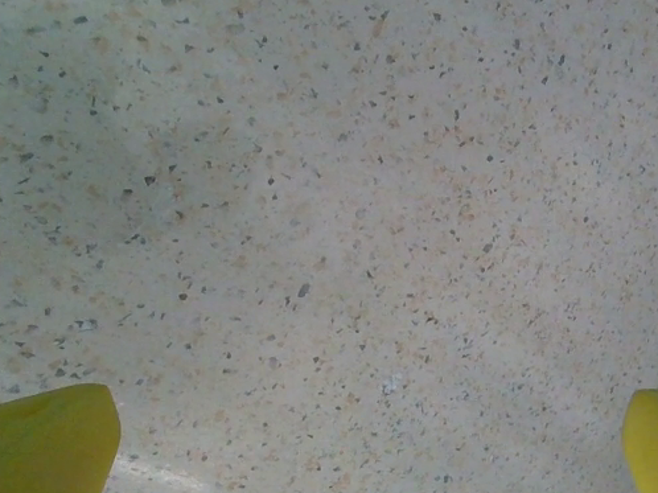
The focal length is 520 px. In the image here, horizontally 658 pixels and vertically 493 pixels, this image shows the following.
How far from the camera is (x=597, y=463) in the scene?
1.039 ft

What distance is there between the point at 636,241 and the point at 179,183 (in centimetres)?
23.7

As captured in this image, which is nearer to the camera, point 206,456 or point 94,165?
point 94,165

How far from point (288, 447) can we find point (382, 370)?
0.047 meters

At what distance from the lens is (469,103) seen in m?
0.190

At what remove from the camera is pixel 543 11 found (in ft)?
0.631

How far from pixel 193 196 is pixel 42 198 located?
39 millimetres

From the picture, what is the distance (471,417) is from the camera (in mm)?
246

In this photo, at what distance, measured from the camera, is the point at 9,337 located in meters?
0.147

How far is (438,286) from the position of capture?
0.211 meters

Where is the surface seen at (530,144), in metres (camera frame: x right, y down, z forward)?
(0.085, -0.043, 0.210)

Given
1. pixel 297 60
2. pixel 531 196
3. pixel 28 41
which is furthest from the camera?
pixel 531 196

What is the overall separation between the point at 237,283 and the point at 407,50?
97 mm

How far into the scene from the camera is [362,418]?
0.704ft

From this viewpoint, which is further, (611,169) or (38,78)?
(611,169)

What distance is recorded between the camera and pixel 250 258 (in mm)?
171

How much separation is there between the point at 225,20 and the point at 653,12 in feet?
0.646

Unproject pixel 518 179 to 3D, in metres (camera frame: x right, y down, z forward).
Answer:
(0.081, -0.029, 0.213)

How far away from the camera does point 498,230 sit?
21.7 cm

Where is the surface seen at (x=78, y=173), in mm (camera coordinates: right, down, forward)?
(-67, -20, 141)

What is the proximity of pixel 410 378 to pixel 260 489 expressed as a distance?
2.89 inches

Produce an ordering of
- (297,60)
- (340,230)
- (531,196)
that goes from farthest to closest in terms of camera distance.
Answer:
1. (531,196)
2. (340,230)
3. (297,60)

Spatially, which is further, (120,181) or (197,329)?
(197,329)
